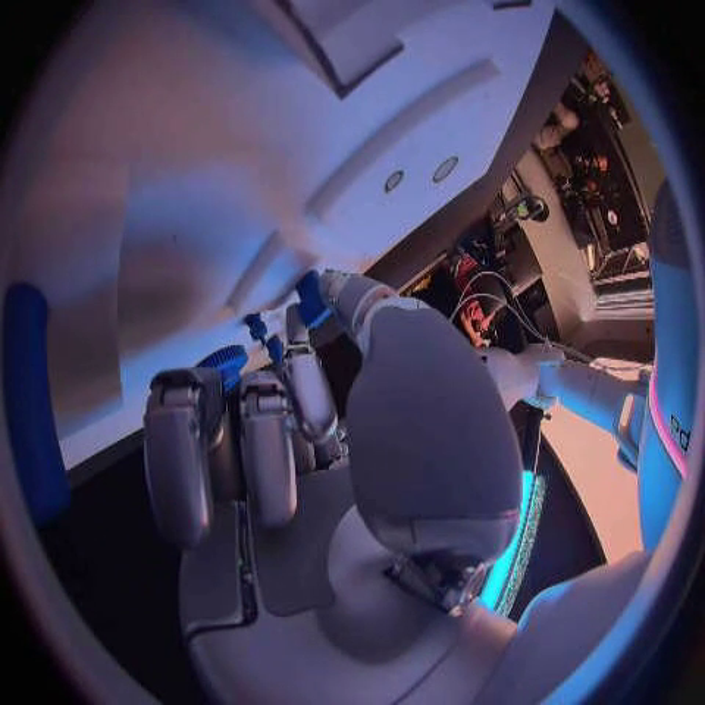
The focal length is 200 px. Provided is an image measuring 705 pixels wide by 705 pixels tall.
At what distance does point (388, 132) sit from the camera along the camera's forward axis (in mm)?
64

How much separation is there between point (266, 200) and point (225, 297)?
0.175ft

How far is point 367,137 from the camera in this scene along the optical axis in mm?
65

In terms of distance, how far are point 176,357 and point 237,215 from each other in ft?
0.311

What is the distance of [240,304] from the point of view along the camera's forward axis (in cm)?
10.5

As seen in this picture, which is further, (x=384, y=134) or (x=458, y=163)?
(x=458, y=163)

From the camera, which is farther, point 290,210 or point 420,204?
point 420,204

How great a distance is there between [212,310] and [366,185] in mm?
100

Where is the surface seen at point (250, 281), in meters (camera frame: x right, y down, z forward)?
(-0.052, -0.031, 0.097)

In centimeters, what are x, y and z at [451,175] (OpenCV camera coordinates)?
(8.1, -11.1, 11.8)

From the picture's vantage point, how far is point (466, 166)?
11.5cm

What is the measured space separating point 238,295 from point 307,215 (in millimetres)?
53

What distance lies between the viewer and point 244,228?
71mm

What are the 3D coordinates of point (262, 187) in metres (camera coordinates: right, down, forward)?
(-0.032, -0.050, 0.060)

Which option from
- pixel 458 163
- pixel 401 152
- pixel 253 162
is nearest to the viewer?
pixel 253 162

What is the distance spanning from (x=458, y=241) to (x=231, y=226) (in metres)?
0.596

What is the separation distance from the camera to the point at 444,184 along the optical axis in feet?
0.418

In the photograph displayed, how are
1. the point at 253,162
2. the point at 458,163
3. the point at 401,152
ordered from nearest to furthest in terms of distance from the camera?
the point at 253,162, the point at 401,152, the point at 458,163

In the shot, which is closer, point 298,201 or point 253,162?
point 253,162

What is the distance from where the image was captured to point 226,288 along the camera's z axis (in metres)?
0.093

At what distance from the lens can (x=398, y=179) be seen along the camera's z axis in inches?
3.66

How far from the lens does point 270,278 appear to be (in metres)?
0.105

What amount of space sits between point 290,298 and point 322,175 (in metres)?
0.086
